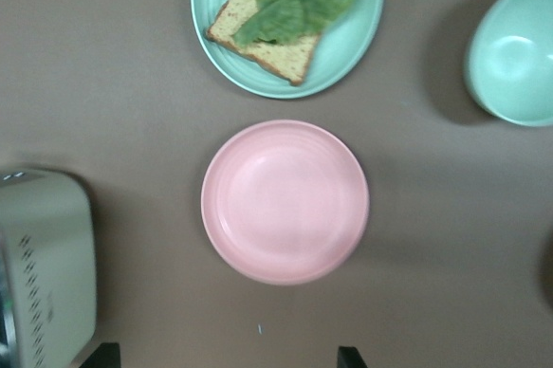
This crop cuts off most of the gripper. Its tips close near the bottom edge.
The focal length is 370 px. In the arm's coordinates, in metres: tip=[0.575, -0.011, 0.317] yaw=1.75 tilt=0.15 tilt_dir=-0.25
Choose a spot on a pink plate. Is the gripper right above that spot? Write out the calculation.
Pink plate: at (285, 198)
Spot straight below the gripper: (259, 220)
Error right in the image ~ 0.033 m
Error up in the image ~ 0.027 m
Image right, in the arm's axes = (cos(yaw), sin(yaw)) = (cos(1.75), sin(1.75)) = (-0.178, 0.984)
Image up, in the arm's axes = (-sin(yaw), cos(yaw)) = (-0.984, -0.178)
Move = error right * image right + error up * image up = 0.033 * (-0.178, 0.984) + 0.027 * (-0.984, -0.178) = (-0.032, 0.028) m
New position = tip + move = (0.575, -0.011) + (-0.032, 0.028) = (0.543, 0.017) m
Distance to move = sqrt((-0.032)**2 + 0.028**2) = 0.043 m
Lined up (within 0.02 m)? 0.043 >= 0.02, so no
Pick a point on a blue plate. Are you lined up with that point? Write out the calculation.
Blue plate: at (345, 42)
Spot straight below the gripper: (259, 220)
Error right in the image ~ 0.100 m
Error up in the image ~ 0.201 m
Image right, in the arm's axes = (cos(yaw), sin(yaw)) = (cos(1.75), sin(1.75)) = (-0.178, 0.984)
Image up, in the arm's axes = (-sin(yaw), cos(yaw)) = (-0.984, -0.178)
Move = error right * image right + error up * image up = 0.100 * (-0.178, 0.984) + 0.201 * (-0.984, -0.178) = (-0.216, 0.063) m
New position = tip + move = (0.575, -0.011) + (-0.216, 0.063) = (0.359, 0.052) m
Distance to move = sqrt((-0.216)**2 + 0.063**2) = 0.225 m
Lined up (within 0.02 m)? 0.225 >= 0.02, so no
